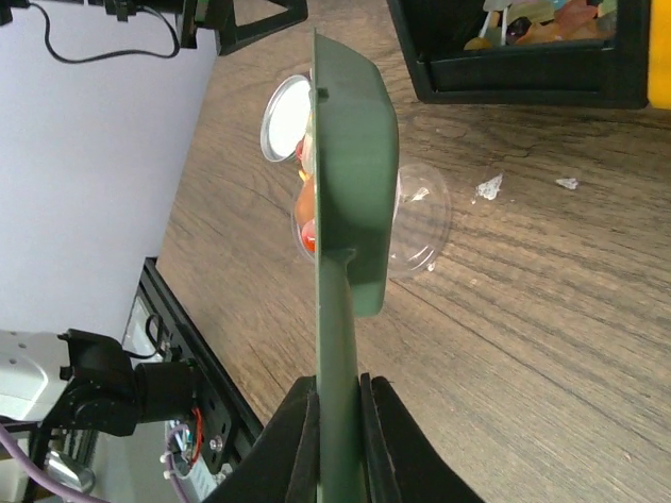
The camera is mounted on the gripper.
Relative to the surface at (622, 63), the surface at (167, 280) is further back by 17.8 inches.
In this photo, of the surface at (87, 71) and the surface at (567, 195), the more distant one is the surface at (87, 71).
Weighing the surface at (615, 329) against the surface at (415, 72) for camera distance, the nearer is the surface at (615, 329).
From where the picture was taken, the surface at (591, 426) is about 7.3 inches away.
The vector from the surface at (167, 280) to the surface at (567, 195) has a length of 21.5 inches.
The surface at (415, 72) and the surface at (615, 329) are 6.6 inches apart.
